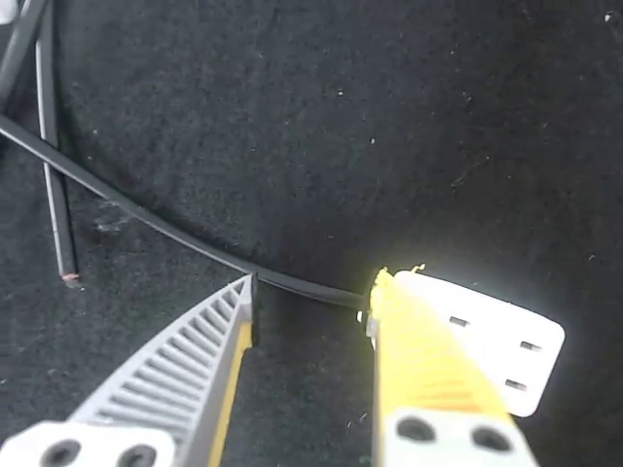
estimated depth of the white outlet socket at (491, 341) (centimeters):
12
camera depth of the spot at pixel (492, 53) (centimeters):
14
camera range to the spot at pixel (86, 91) (centimeters):
13
the white outlet socket at (491, 341) / the spot at pixel (332, 186) distance (centimeters):
6
the spot at pixel (332, 186) z distance from camera (centimeters):
14
